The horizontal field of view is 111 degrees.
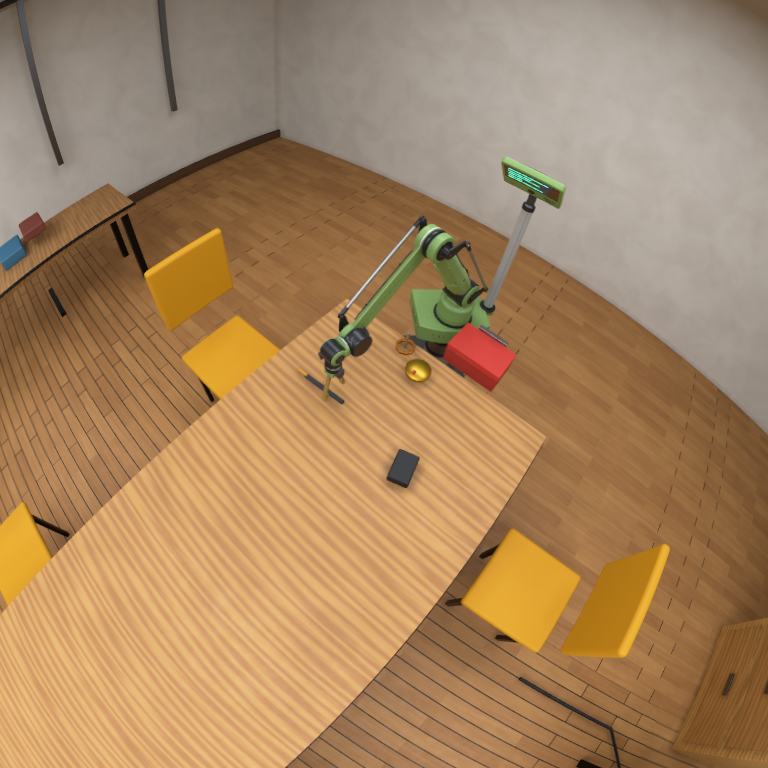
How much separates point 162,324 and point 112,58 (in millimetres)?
2975

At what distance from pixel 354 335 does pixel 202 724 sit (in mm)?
1534

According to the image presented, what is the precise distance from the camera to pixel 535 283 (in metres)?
3.447

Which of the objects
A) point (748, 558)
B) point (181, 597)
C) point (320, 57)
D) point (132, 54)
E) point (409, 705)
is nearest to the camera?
point (181, 597)

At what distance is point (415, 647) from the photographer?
176.3cm

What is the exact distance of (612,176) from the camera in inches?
104.58

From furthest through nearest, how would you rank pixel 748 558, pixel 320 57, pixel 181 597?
1. pixel 320 57
2. pixel 748 558
3. pixel 181 597

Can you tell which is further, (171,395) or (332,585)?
(171,395)

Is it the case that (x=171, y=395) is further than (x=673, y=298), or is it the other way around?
(x=673, y=298)

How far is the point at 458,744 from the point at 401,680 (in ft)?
1.703

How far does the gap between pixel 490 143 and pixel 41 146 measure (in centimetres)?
447.2

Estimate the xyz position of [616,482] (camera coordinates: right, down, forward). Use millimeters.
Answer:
(1643, 696, 2399)

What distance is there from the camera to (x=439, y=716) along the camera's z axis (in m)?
1.545

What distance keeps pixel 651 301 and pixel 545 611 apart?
10.042 feet

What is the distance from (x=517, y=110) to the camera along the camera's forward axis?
109.99 inches

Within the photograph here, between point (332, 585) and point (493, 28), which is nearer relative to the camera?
point (332, 585)

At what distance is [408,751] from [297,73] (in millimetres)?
6449

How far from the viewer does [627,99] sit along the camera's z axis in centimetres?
211.2

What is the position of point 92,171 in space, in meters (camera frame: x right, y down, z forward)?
(-3.149, -2.296, 3.007)

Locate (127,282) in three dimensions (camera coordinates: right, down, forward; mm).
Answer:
(-2323, -919, 2974)

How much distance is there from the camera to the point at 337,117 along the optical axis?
4038 mm

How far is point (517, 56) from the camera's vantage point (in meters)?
2.412

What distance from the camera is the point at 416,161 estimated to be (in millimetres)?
3865
